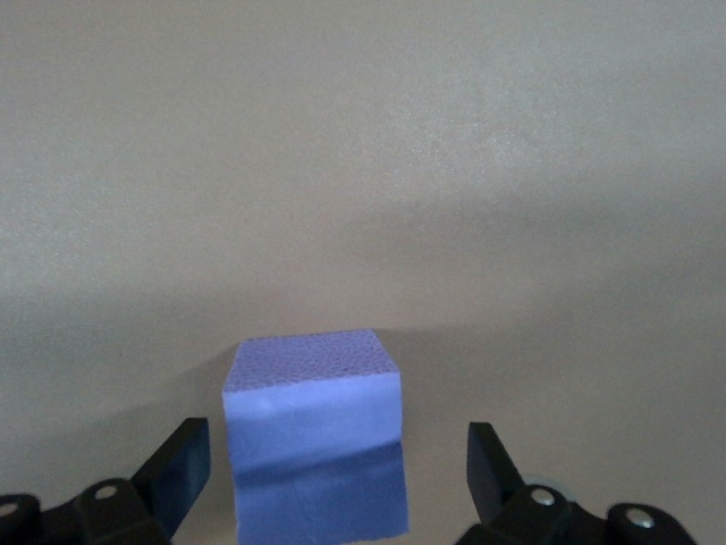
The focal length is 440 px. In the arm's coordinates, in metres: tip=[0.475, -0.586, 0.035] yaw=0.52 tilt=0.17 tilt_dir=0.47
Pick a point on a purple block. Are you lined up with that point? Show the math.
Purple block: at (314, 446)
Going straight down, the gripper lands at: (338, 443)
Offset right in the image ≈ -0.010 m
Offset up in the image ≈ 0.010 m
Image right, in the arm's axes = (cos(yaw), sin(yaw)) = (cos(0.52), sin(0.52)) = (0.868, 0.497)
Image up, in the arm's axes = (-sin(yaw), cos(yaw)) = (-0.497, 0.868)
Move = offset right × image right + offset up × image up = -0.010 × (0.868, 0.497) + 0.010 × (-0.497, 0.868) = (-0.014, 0.004) m
New position = tip + move = (0.475, -0.586) + (-0.014, 0.004) = (0.461, -0.582) m
Length of the move = √((-0.014)² + 0.004²) = 0.015 m
Lined up (within 0.02 m)? 0.015 < 0.02, so yes
